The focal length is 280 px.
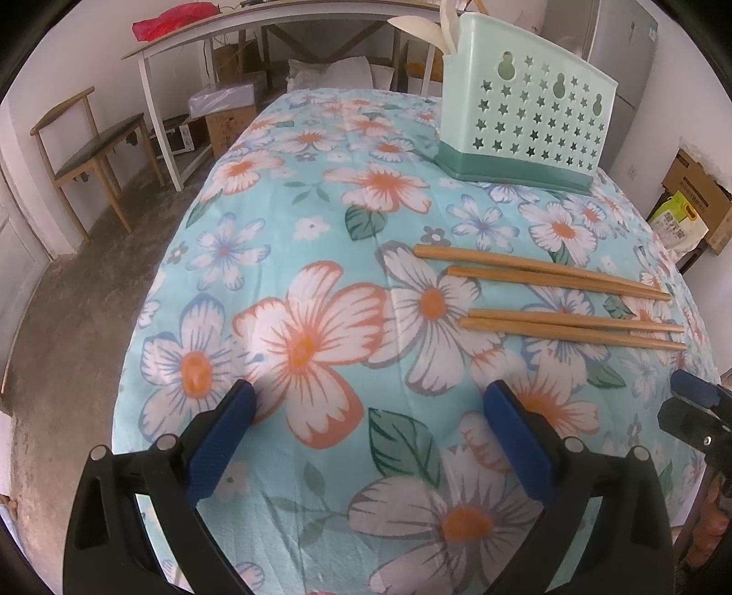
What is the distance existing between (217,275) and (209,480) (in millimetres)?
97

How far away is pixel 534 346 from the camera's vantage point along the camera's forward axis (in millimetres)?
112

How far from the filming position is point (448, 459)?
0.271ft

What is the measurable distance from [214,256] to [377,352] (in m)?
0.10

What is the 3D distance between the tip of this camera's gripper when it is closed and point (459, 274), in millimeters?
69

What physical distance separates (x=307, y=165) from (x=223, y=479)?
0.622 feet

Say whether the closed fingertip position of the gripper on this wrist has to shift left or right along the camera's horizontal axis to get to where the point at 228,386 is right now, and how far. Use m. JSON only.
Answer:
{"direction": "left", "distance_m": 0.053}

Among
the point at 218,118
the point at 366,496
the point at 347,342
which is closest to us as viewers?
the point at 366,496

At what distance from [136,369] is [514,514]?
17.3 cm

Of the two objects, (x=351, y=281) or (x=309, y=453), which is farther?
(x=351, y=281)

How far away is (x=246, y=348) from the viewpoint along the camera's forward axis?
105 millimetres

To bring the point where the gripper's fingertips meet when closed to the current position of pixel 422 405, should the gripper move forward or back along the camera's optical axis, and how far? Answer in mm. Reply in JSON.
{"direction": "back", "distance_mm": 36}

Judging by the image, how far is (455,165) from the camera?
19.5 centimetres

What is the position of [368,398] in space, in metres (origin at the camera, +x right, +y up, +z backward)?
(0.001, -0.032, -0.096)

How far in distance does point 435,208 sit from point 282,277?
0.342 ft

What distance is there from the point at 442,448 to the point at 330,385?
1.80 inches

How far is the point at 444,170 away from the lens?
0.20 meters

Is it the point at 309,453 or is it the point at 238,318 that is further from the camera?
the point at 238,318

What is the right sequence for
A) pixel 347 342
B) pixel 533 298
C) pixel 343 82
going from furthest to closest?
pixel 343 82 > pixel 533 298 > pixel 347 342

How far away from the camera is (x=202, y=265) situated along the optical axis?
12.9 centimetres

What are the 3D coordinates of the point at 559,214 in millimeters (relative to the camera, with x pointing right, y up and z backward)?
(150, 73, -173)

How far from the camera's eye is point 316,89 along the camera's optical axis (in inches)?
13.28

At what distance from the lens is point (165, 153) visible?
807 mm

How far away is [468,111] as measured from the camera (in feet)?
0.52

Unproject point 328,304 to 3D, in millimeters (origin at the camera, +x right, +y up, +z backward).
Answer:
(-16, 2, -116)

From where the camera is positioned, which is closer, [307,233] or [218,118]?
[307,233]

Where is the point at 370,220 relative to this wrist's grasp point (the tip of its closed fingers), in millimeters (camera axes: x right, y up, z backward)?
(3, 82, -18)
